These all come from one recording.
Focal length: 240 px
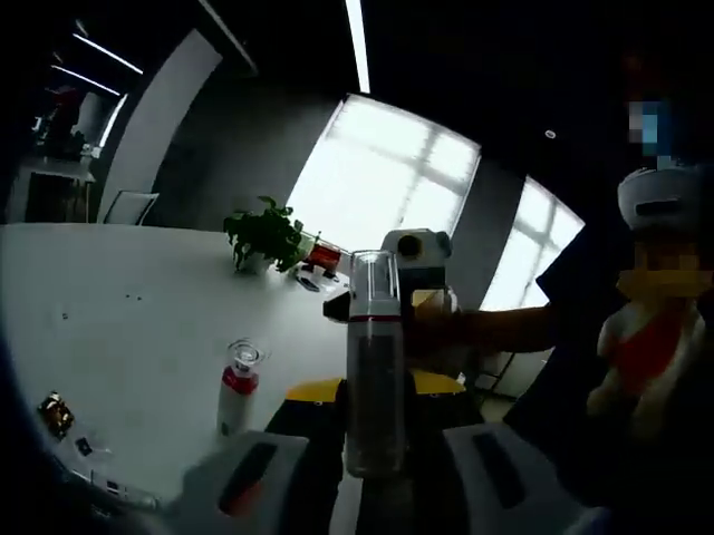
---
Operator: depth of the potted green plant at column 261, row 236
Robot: 0.898 m
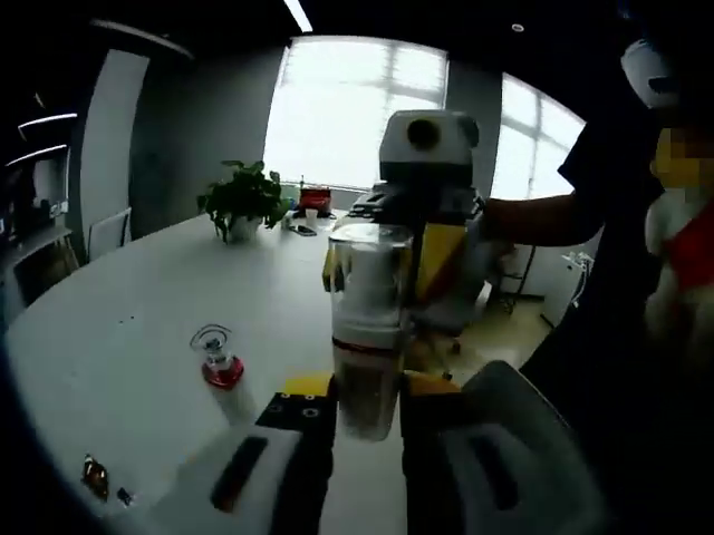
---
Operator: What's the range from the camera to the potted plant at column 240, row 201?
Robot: 0.784 m
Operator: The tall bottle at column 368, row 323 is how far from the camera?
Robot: 0.082 m
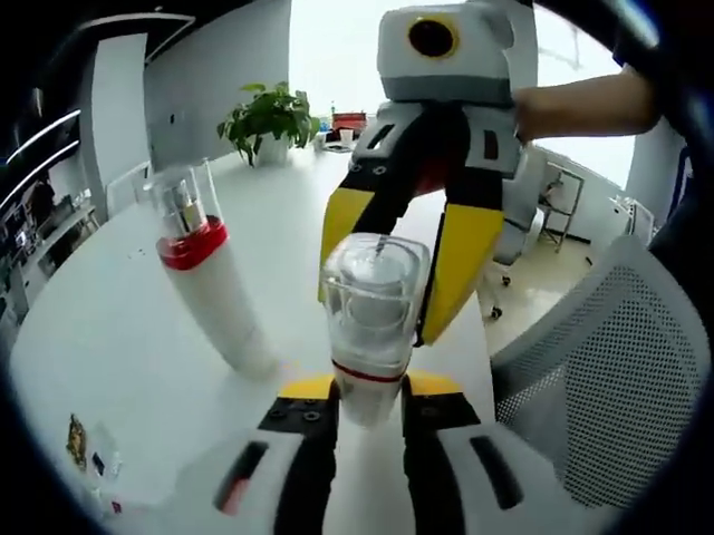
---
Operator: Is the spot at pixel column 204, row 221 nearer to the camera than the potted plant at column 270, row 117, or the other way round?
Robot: the spot at pixel column 204, row 221
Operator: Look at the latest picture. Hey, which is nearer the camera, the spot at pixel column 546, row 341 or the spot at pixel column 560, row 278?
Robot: the spot at pixel column 546, row 341
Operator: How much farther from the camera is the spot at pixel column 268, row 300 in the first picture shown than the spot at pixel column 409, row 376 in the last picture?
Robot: 0.689 m
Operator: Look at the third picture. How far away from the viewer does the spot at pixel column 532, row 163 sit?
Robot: 0.994 m
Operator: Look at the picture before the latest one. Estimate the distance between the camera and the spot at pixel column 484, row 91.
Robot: 1.768 m
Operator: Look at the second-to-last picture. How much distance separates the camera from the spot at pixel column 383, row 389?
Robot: 0.091 m
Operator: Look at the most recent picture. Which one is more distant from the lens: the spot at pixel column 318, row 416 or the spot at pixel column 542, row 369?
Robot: the spot at pixel column 542, row 369
